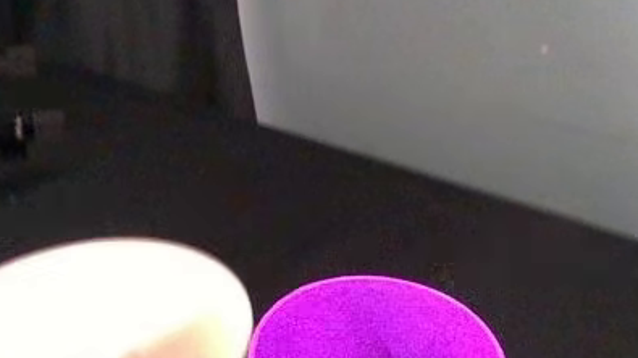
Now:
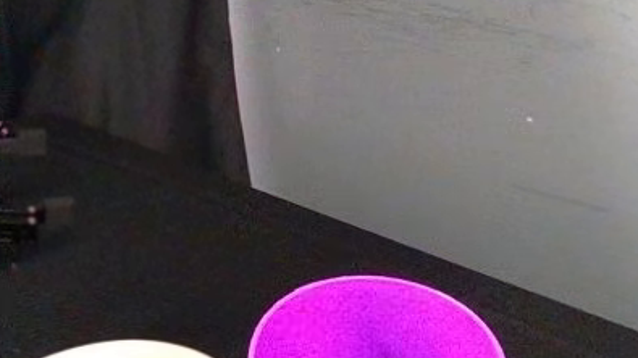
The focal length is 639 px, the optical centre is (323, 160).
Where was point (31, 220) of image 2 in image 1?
[18, 133]
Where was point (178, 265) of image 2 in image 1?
[179, 193]
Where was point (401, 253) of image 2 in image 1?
[410, 178]
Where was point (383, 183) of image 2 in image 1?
[393, 123]
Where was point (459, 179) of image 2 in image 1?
[471, 116]
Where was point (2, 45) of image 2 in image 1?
out of view
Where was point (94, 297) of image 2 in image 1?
[92, 224]
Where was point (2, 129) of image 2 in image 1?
out of view
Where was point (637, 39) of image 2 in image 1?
out of view
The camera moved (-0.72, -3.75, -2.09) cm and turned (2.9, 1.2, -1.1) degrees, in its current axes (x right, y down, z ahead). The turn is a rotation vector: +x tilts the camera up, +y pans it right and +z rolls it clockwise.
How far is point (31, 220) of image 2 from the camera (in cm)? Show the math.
Same point in image 1: (18, 133)
Lens distortion: small
With the camera's turn undone = (18, 133) rotated by (-2.9, -1.2, 1.1) degrees = (2, 159)
Disparity in y = 159 - 220 = -61 px
Pixels from centre = 159 - 160 = -1 px
Depth = (focal length * move down - pixels from centre * move ahead) / disparity = (639 * (-3.75) - (-1) * (-2.09)) / (-61) = (-2396.25 - 2.09) / (-61) = -2398.34 / (-61) = 39.3 cm
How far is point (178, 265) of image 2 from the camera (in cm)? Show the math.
Same point in image 1: (179, 193)
Lens distortion: small
With the camera's turn undone = (179, 193) rotated by (-2.9, -1.2, 1.1) degrees = (163, 223)
Disparity in y = 223 - 265 = -42 px
Pixels from centre = 223 - 160 = 63 px
Depth = (focal length * move down - pixels from centre * move ahead) / disparity = (639 * (-3.75) - 63 * (-2.09)) / (-42) = (-2396.25 - (-131.67)) / (-42) = -2264.58 / (-42) = 53.9 cm
